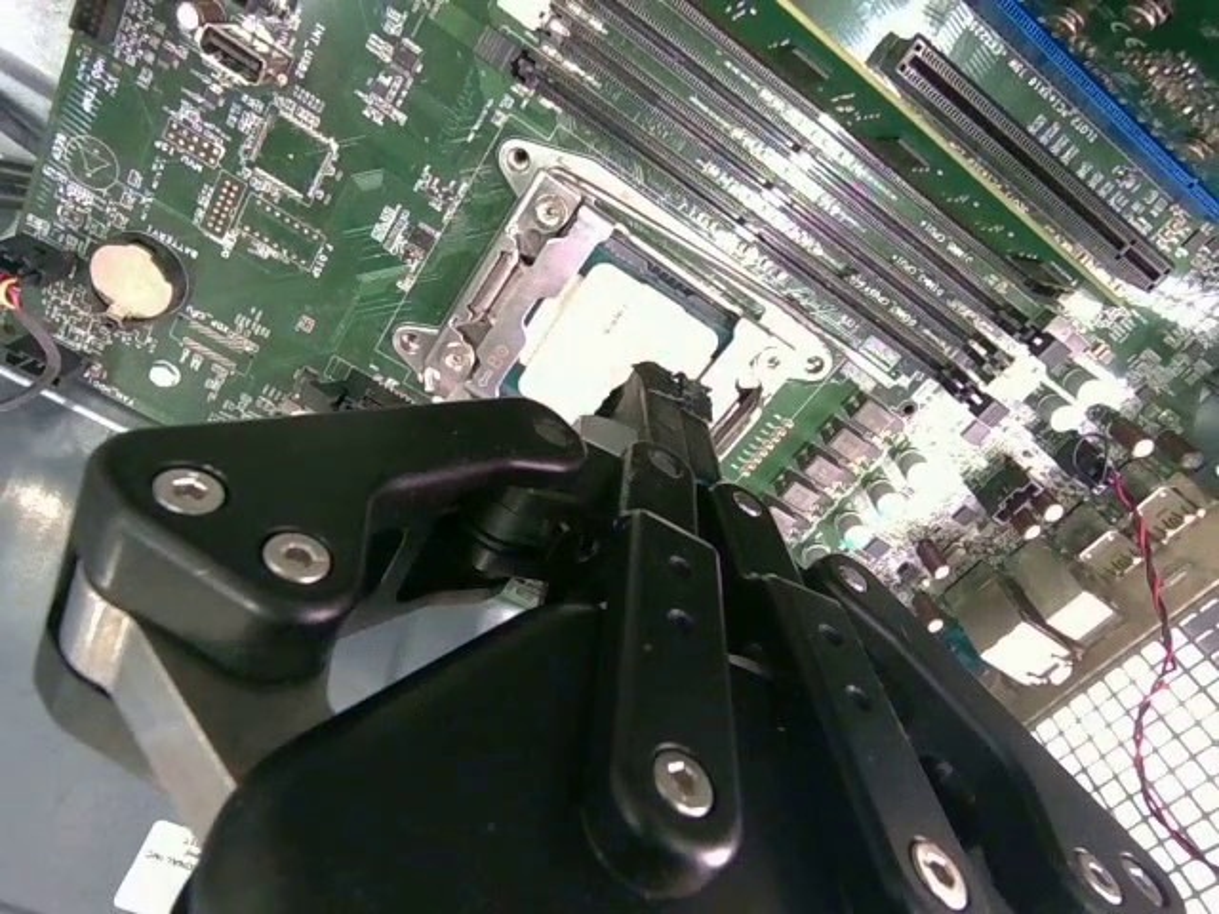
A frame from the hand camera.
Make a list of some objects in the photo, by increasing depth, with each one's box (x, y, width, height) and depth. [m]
black RAM slot: [880, 36, 293, 255]; 0.163 m
blue expansion slot: [969, 0, 250, 221]; 0.164 m
red and black wire: [1107, 465, 112, 409]; 0.184 m
green motherboard: [23, 0, 1196, 588]; 0.191 m

